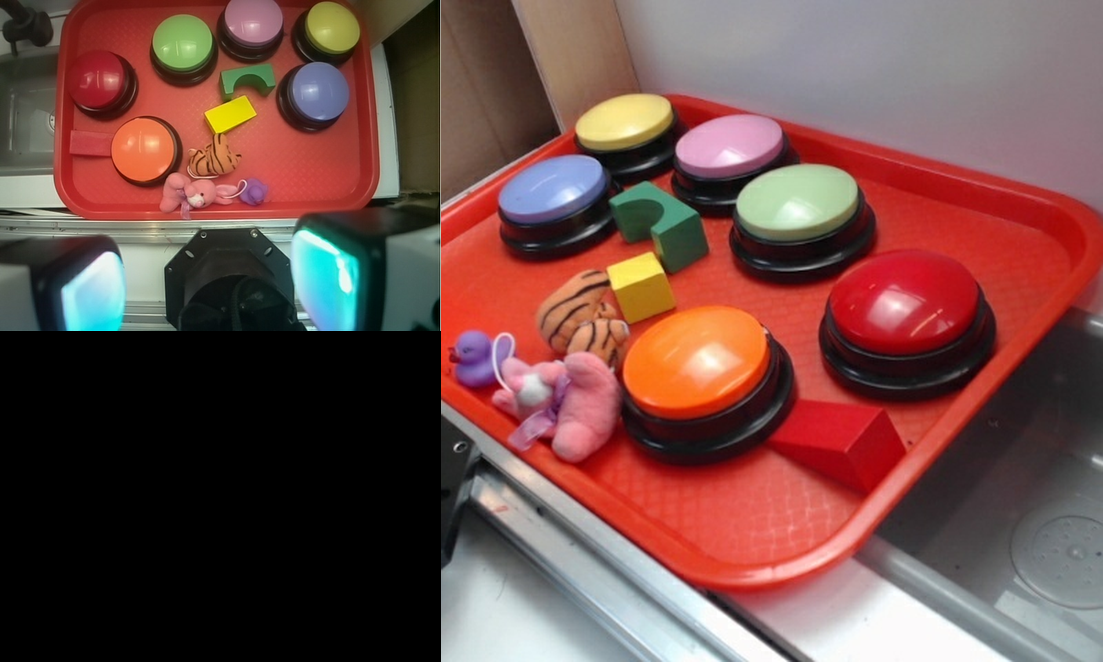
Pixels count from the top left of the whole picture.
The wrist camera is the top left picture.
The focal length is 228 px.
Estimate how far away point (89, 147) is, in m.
0.273
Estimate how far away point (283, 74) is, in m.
0.295
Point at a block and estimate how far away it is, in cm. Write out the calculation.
Pixel: (230, 113)
Opposite edges: (224, 103), (235, 126)
Size in pixels = √((235 - 224)² + (126 - 103)²) = 25 px
Actual size ≈ 3.1 cm
Distance from the camera = focal length · actual size / size in pixels = 228 · 3.1 / 25 = 28.3 cm
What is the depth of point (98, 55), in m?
0.259
